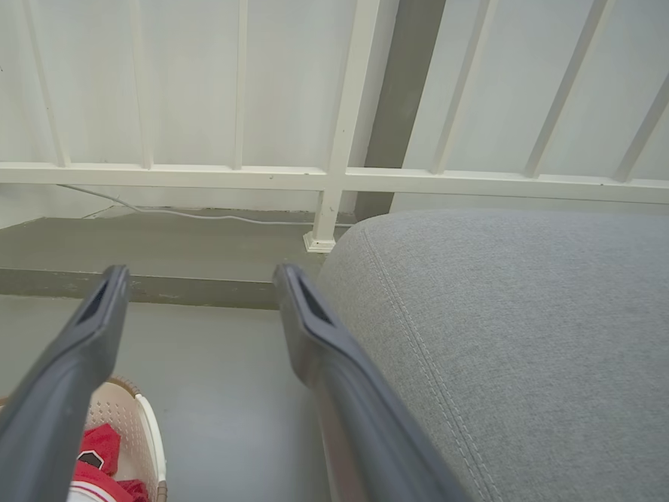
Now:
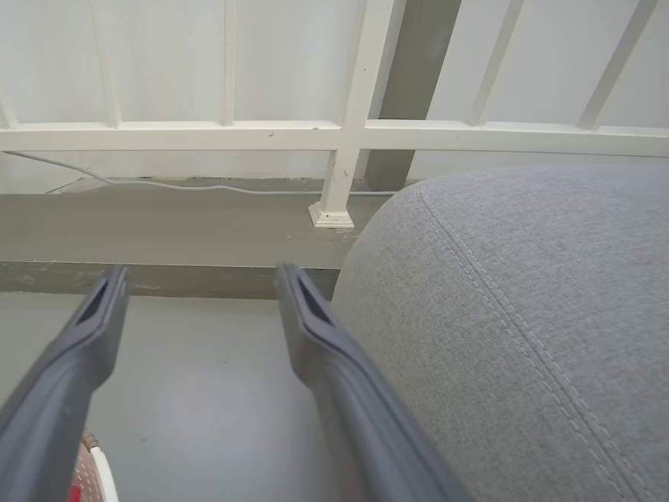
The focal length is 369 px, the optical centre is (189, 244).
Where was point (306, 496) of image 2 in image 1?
[289, 451]
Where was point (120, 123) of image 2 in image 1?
[152, 165]
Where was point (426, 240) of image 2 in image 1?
[361, 255]
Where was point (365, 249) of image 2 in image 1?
[329, 263]
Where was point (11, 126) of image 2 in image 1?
[66, 165]
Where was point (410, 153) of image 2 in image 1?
[390, 194]
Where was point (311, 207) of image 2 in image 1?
[305, 236]
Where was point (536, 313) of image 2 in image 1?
[408, 294]
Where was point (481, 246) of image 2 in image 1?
[389, 258]
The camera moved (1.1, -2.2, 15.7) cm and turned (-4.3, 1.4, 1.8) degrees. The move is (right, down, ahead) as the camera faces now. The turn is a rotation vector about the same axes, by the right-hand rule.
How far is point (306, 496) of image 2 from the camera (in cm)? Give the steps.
Same point in image 1: (289, 451)
Lens distortion: small
With the camera's turn undone = (289, 451) rotated by (4.3, -1.4, -1.8) degrees = (282, 412)
Parallax in y = 412 - 496 = -84 px
Pixels from centre = 412 - 244 = 168 px
Depth = (focal length * move down - pixels from centre * move ahead) / parallax = (369 * (-2.2) - 168 * 15.7) / (-84) = (-811.8 - 2637.6) / (-84) = -3449.4 / (-84) = 41.1 cm
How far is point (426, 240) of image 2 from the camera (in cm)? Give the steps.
Same point in image 1: (361, 255)
Lens distortion: small
With the camera's turn undone = (361, 255) rotated by (4.3, -1.4, -1.8) degrees = (350, 222)
Parallax in x = 350 - 426 = -76 px
Pixels from centre = 350 - 189 = 161 px
Depth = (focal length * move right - pixels from centre * move ahead) / parallax = (369 * 1.1 - 161 * 15.7) / (-76) = (405.9 - 2527.7) / (-76) = -2121.8 / (-76) = 27.9 cm
